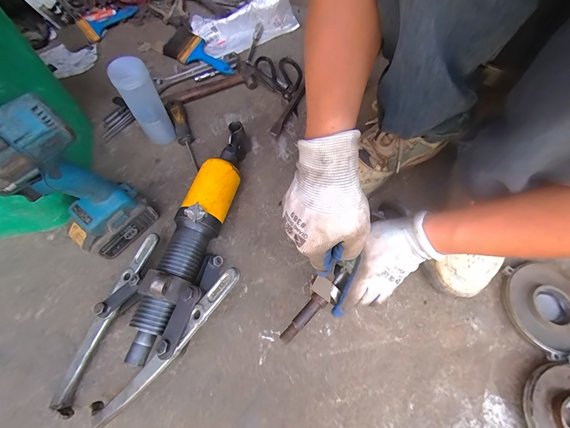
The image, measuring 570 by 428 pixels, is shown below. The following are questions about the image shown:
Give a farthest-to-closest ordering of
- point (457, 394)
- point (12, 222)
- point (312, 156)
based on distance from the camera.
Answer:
point (12, 222) → point (457, 394) → point (312, 156)

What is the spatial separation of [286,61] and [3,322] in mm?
717

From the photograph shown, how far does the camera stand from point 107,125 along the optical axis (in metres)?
0.566

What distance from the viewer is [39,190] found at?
32.0 centimetres

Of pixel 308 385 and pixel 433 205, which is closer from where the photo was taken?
pixel 308 385

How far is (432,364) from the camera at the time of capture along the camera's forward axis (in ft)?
1.275

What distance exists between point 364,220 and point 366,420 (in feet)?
0.951

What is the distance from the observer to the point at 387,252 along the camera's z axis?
339mm

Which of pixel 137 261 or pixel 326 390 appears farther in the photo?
pixel 137 261

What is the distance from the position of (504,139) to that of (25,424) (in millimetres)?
652

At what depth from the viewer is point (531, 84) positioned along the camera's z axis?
0.209 metres

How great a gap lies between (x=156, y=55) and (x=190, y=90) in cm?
18.3

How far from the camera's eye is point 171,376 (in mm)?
378

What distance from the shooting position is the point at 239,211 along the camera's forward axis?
0.491 m

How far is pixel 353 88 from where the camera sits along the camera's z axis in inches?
10.05

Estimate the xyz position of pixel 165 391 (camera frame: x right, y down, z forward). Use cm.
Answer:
(-16.4, 24.4, 37.2)

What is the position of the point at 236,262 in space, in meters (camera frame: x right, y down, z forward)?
(-0.080, 0.080, 0.451)

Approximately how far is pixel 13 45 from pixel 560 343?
3.000 feet

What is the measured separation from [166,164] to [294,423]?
47.8 cm

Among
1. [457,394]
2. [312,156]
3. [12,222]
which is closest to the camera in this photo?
[312,156]

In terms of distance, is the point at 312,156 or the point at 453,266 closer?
the point at 312,156

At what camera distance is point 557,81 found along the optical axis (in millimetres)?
179

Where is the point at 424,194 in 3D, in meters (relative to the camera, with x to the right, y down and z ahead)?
(0.262, -0.036, 0.507)
